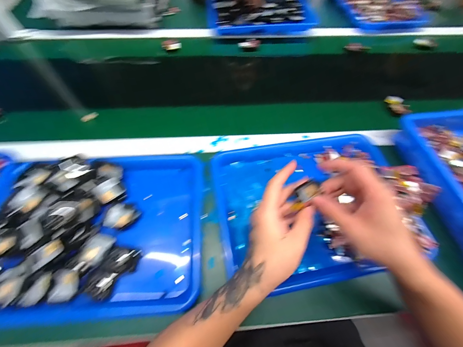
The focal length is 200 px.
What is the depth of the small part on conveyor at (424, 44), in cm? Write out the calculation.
Endpoints: (412, 41), (437, 45)
True size ≈ 7.6 cm
Size in pixels = √((437 - 412)² + (45 - 41)²) = 25 px
Distance = focal length · true size / size in pixels = 200 · 7.6 / 25 = 60.8 cm
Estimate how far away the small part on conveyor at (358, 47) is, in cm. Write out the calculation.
Endpoints: (343, 47), (370, 48)
True size ≈ 8.1 cm
Size in pixels = √((370 - 343)² + (48 - 47)²) = 27 px
Distance = focal length · true size / size in pixels = 200 · 8.1 / 27 = 60.0 cm
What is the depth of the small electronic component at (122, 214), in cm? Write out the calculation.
Endpoints: (104, 215), (140, 215)
True size ≈ 6.0 cm
Size in pixels = 140 - 104 = 36 px
Distance = focal length · true size / size in pixels = 200 · 6.0 / 36 = 33.3 cm
